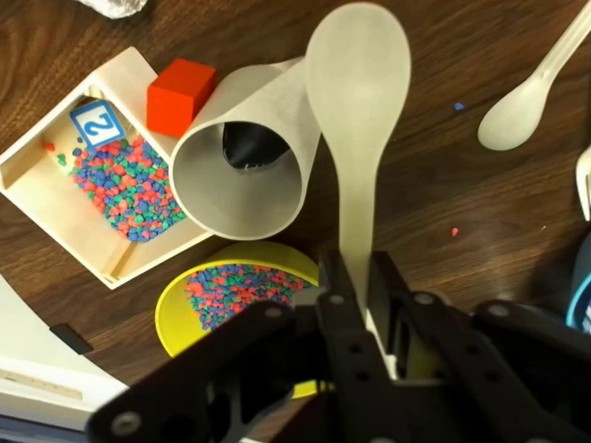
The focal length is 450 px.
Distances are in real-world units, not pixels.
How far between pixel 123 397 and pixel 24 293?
1.588 ft

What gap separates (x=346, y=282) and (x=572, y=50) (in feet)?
0.83

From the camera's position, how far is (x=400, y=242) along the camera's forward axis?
400mm

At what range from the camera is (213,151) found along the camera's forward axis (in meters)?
0.29

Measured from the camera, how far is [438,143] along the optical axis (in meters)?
0.34

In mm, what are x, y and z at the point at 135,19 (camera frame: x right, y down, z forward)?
(-110, -140, 309)

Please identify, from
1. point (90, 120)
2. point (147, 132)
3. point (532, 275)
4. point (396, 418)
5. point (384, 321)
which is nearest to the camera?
point (396, 418)

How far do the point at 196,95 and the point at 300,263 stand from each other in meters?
0.16

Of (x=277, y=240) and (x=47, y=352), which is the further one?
(x=47, y=352)

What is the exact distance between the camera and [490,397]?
83 millimetres

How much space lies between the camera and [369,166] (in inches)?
6.58

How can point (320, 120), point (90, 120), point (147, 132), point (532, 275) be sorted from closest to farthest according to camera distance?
1. point (320, 120)
2. point (147, 132)
3. point (90, 120)
4. point (532, 275)

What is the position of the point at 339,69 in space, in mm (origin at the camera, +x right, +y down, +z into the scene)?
(15, -53, 158)

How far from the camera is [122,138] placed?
0.36 meters

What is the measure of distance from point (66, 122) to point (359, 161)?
0.920 feet

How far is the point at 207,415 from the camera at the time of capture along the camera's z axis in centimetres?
8.8

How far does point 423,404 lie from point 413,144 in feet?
0.91

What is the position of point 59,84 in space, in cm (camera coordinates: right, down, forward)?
(-18.2, -10.6, 34.1)

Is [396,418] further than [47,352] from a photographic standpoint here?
No

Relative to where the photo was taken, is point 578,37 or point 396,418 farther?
point 578,37

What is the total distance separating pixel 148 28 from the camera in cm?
31.2

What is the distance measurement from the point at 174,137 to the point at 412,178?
7.27 inches

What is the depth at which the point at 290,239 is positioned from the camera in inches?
16.10
